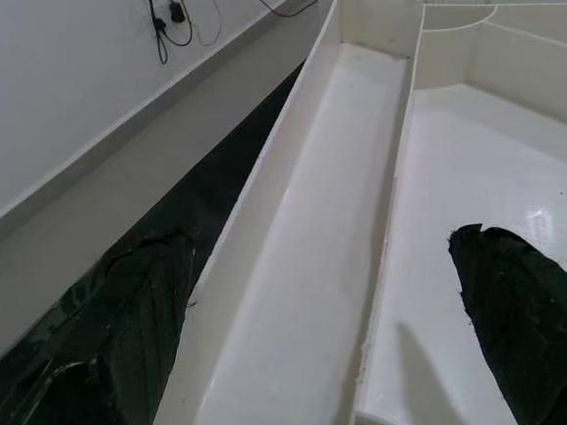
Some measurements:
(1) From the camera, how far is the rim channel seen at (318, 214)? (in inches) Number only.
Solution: 7.7
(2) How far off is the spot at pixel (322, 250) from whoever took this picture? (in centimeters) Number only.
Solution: 17.8
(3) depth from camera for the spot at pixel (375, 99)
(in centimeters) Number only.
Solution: 26.4
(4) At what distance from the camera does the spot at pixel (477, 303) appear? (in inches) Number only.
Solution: 3.6
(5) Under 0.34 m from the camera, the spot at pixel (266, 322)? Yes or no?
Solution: yes
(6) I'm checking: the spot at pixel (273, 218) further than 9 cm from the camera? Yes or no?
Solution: yes
